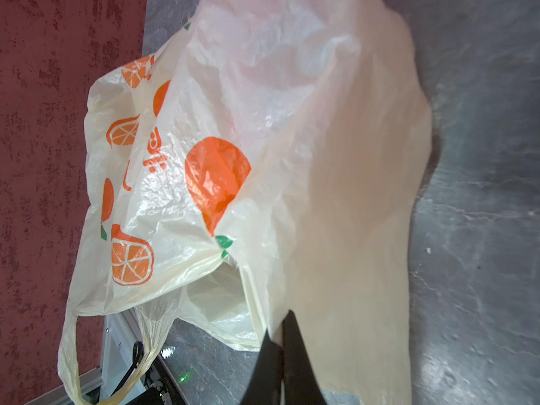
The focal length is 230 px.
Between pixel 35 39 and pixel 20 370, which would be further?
pixel 20 370

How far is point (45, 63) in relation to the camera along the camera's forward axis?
37.1 cm

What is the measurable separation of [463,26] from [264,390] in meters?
0.20

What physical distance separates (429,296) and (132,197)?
212 mm

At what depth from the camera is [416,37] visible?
14.7 cm

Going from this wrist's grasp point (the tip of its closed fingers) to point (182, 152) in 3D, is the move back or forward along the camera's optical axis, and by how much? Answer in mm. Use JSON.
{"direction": "forward", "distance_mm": 39}

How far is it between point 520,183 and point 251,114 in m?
0.15

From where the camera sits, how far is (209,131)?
126 millimetres

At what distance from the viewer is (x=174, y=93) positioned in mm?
132

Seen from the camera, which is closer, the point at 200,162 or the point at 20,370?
the point at 200,162

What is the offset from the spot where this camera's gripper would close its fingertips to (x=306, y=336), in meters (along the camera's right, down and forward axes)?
(0.012, 0.006, 0.005)

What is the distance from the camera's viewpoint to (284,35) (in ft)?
0.33

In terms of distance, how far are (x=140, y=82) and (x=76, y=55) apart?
0.991 ft

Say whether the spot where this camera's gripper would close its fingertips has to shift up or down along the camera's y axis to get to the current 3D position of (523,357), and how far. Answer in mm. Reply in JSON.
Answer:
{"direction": "down", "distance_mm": 33}

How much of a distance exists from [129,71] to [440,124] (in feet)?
0.88

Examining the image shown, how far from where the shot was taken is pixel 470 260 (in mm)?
136

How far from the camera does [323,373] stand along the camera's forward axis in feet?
0.37

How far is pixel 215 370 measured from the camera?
311 mm

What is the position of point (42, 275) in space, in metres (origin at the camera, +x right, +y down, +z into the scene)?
(-0.451, 0.135, 0.471)

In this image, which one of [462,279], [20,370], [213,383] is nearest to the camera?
[462,279]

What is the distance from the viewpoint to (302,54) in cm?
9.6

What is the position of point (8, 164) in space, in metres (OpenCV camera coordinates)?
(-0.423, -0.058, 0.384)

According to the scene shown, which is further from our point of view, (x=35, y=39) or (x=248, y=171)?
(x=35, y=39)

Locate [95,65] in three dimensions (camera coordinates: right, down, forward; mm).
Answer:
(-311, -229, 415)

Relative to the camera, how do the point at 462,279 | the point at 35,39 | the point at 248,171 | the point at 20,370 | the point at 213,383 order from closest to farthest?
the point at 248,171, the point at 462,279, the point at 213,383, the point at 35,39, the point at 20,370

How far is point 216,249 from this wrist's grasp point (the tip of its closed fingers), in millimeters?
63
